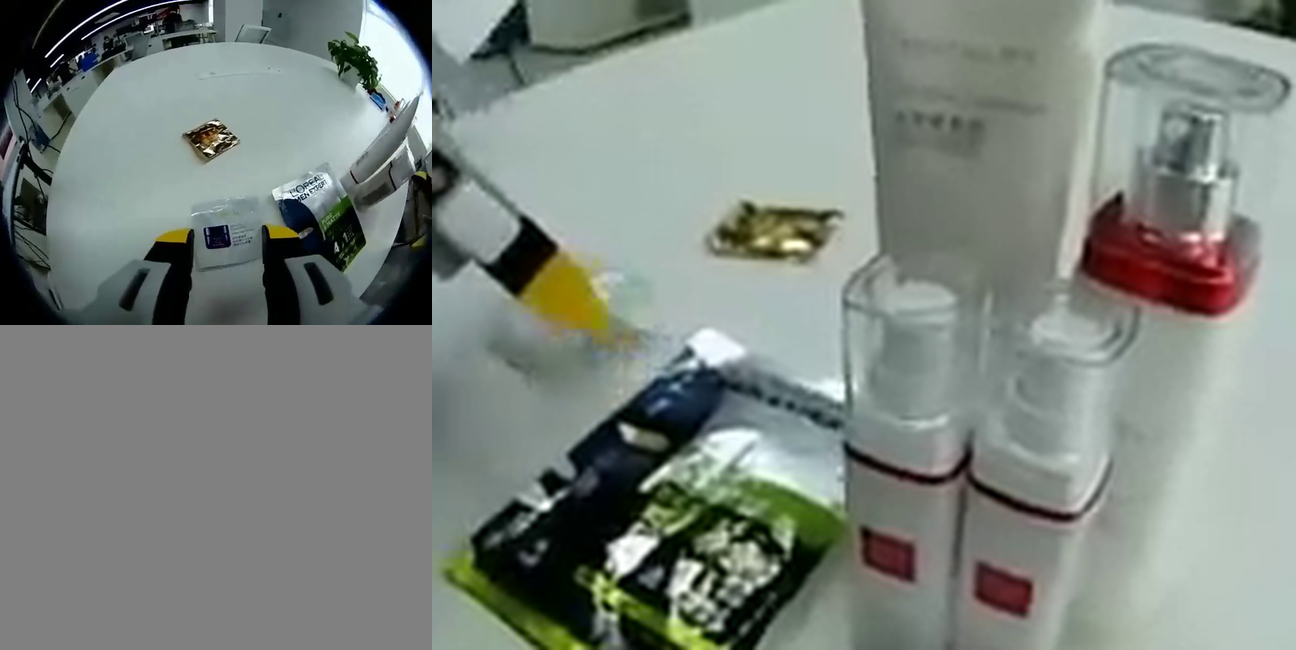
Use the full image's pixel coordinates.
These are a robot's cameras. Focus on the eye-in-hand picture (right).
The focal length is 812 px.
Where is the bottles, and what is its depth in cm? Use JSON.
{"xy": [904, 503], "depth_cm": 18.3}
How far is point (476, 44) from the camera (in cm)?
25.1
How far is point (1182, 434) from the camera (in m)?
0.183
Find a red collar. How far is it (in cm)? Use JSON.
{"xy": [1172, 261], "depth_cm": 16.5}
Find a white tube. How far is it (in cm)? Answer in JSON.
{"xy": [976, 101], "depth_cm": 18.2}
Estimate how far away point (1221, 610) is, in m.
0.237
